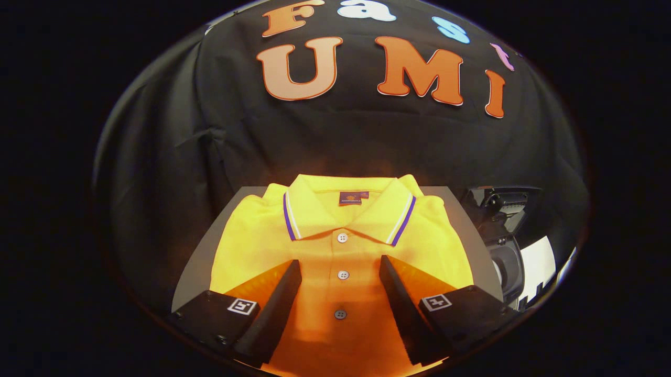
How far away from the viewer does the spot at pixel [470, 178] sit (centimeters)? 72.3
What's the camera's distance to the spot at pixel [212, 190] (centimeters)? 64.5
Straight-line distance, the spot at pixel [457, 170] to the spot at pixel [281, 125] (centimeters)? 86.2
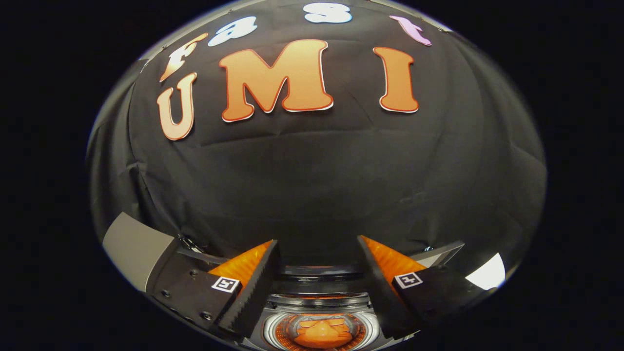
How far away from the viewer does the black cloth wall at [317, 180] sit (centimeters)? 58.0
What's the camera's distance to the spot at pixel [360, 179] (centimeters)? 58.1
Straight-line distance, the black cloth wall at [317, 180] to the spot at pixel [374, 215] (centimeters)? 32.9
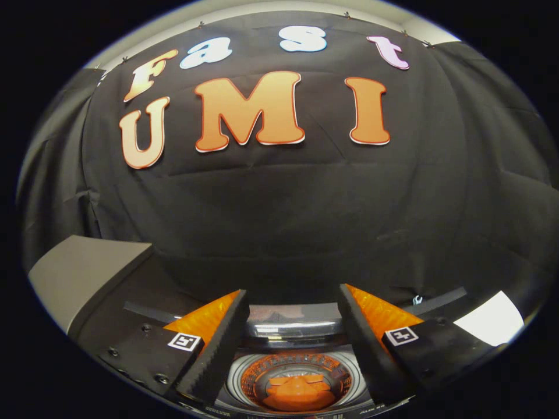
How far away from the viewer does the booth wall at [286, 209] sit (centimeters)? 68.0
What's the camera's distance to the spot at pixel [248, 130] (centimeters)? 58.7
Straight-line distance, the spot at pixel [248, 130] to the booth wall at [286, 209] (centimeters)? 35.2
